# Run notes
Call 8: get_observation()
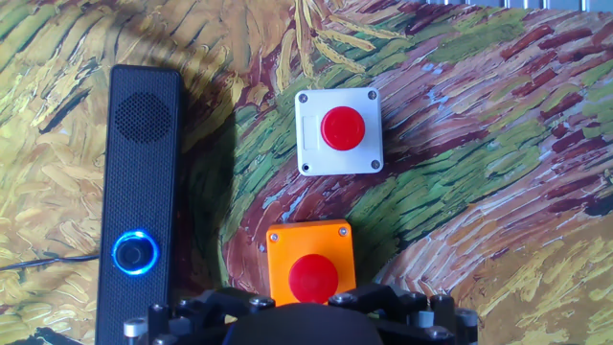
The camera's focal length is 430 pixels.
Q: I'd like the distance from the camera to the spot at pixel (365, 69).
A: 42.5 centimeters
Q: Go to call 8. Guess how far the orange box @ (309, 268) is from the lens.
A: 33.7 centimeters
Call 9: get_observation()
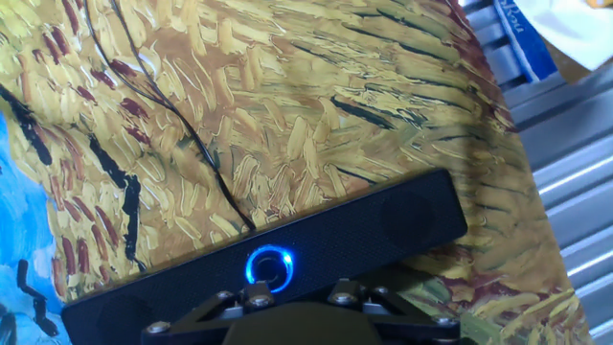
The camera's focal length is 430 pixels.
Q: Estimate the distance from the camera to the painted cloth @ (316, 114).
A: 38.8 centimeters
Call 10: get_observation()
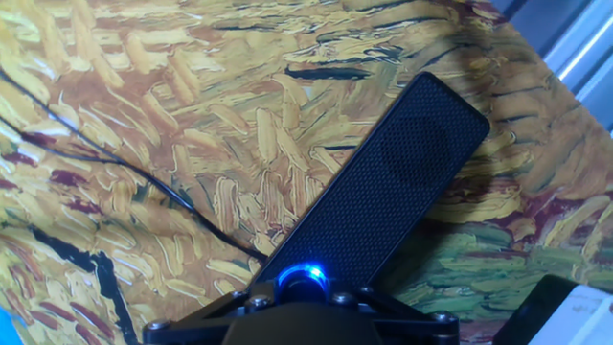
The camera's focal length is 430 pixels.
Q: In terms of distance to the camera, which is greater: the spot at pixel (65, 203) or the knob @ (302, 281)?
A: The spot at pixel (65, 203)
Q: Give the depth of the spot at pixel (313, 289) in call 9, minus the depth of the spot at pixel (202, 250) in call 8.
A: -8.5 centimeters
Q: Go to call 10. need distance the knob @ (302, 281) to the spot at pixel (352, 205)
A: 5.4 centimeters
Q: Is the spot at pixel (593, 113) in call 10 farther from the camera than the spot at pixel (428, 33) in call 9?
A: No
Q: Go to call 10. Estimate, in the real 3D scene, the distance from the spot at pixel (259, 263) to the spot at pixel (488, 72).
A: 22.0 centimeters
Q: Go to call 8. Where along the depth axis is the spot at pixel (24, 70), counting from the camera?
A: 41.8 centimeters
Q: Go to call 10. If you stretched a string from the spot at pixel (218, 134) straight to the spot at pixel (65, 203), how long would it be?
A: 11.7 centimeters
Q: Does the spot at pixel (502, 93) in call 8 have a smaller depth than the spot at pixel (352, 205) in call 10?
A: No
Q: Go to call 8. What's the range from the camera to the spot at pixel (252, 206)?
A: 42.3 centimeters
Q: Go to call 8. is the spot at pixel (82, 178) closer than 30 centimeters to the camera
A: No
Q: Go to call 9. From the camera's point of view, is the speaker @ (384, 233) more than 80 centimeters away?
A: No
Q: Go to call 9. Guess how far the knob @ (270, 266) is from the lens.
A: 33.1 centimeters
